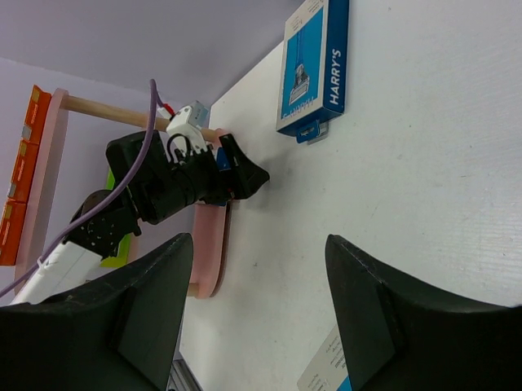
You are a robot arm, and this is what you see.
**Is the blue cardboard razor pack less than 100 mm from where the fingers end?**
no

